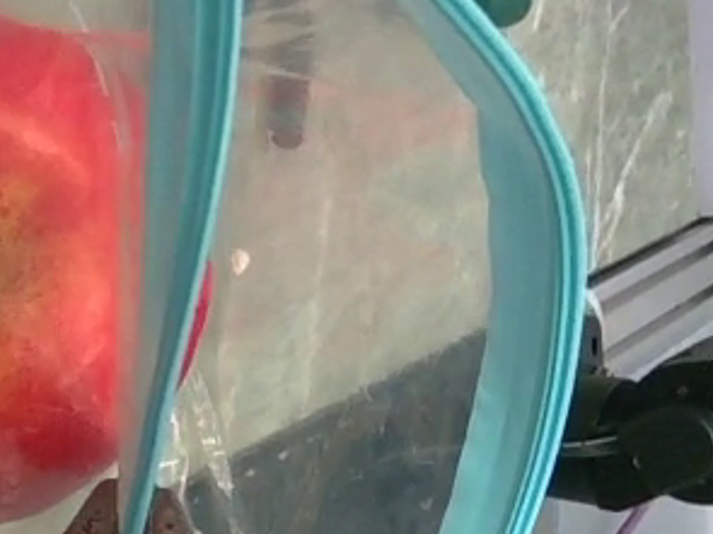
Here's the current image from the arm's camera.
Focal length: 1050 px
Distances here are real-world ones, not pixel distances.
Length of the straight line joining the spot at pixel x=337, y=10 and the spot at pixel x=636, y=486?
approximately 9.5 inches

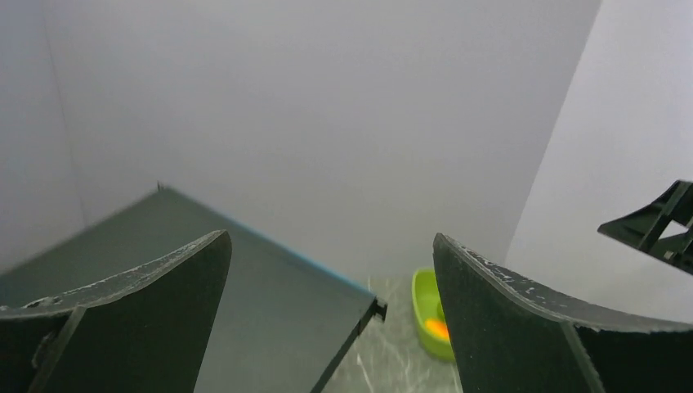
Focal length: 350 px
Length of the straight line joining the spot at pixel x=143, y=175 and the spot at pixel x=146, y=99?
approximately 6.5 inches

